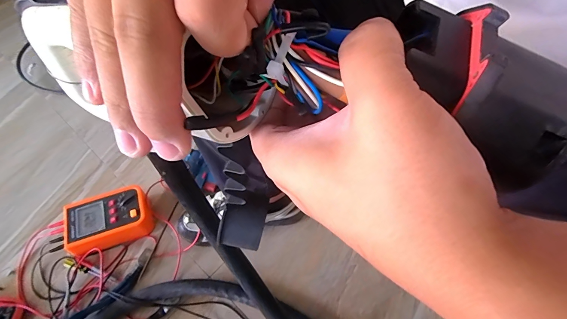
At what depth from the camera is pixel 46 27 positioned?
195 millimetres

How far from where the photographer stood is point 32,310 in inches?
24.31

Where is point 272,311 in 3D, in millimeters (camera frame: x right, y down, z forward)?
(-18, 244, 514)

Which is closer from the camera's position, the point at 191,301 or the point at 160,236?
the point at 191,301

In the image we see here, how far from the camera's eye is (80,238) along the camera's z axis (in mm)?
649

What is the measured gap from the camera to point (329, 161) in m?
0.118

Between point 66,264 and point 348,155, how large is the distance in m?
0.759

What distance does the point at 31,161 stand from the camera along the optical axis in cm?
83.0

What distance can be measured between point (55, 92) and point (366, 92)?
1131mm

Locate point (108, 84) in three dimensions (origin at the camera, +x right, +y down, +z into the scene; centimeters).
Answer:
(-6.9, -3.0, 12.7)

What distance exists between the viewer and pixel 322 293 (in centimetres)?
64.5

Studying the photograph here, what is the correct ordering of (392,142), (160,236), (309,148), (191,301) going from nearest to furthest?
(392,142) → (309,148) → (191,301) → (160,236)

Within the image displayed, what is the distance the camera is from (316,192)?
0.396ft

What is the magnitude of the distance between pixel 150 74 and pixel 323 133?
0.217 ft

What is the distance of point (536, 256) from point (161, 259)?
2.357 ft

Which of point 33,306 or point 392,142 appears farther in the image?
point 33,306

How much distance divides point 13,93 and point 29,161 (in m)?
0.295

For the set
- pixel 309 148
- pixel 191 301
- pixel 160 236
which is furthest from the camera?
pixel 160 236

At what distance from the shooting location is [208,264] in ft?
2.230

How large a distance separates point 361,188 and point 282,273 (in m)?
0.609

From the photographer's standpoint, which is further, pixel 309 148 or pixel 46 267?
pixel 46 267

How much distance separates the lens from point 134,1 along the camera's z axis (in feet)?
0.315

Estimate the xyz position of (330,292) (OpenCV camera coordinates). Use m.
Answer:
(0.096, 0.268, 0.647)
